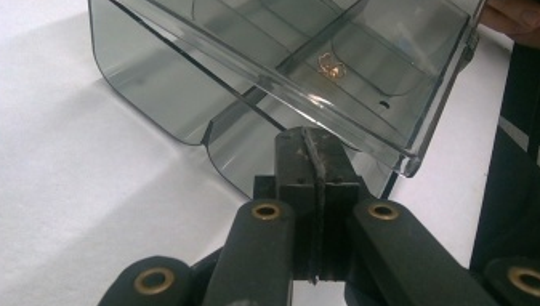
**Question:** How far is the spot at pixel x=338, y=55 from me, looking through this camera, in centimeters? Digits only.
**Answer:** 21.9

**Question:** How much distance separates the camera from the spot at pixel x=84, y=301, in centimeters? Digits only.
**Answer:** 10.4

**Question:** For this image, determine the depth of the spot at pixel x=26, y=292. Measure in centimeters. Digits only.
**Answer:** 10.1

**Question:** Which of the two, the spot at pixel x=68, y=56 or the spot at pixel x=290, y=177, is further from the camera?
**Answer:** spot at pixel x=68, y=56

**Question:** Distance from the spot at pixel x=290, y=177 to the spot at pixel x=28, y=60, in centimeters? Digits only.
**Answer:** 13.1

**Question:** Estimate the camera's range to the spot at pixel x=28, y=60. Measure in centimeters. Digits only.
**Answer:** 14.5

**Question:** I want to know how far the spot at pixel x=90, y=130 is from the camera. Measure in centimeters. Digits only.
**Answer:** 13.7

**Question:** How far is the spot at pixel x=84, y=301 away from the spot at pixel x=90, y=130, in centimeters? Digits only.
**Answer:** 6.5

